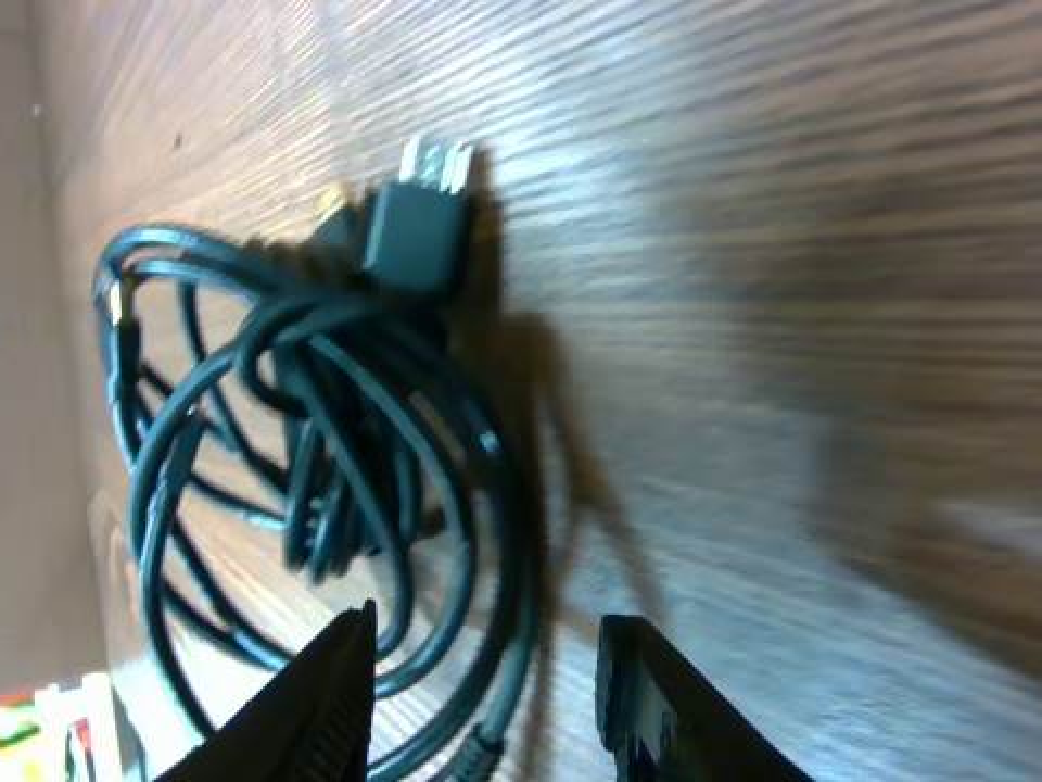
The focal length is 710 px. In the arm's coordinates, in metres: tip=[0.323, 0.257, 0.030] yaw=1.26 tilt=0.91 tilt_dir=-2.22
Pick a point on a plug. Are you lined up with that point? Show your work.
Plug: at (424, 209)
Where the gripper would land if lowered vertically: (690, 566)
Offset right in the image ≈ -0.061 m
Offset up in the image ≈ 0.063 m
Image right, in the arm's axes = (cos(yaw), sin(yaw)) = (cos(1.26), sin(1.26)) = (0.306, 0.952)
Image up, in the arm's axes = (-sin(yaw), cos(yaw)) = (-0.952, 0.306)
Move = offset right · image right + offset up · image up = -0.061 · (0.306, 0.952) + 0.063 · (-0.952, 0.306) = (-0.079, -0.039) m
Goal = tip + move = (0.323, 0.257) + (-0.079, -0.039) = (0.244, 0.218) m
Length of the move = √((-0.079)² + (-0.039)²) = 0.088 m
Lined up (within 0.02 m)? 0.088 ≥ 0.02, so no
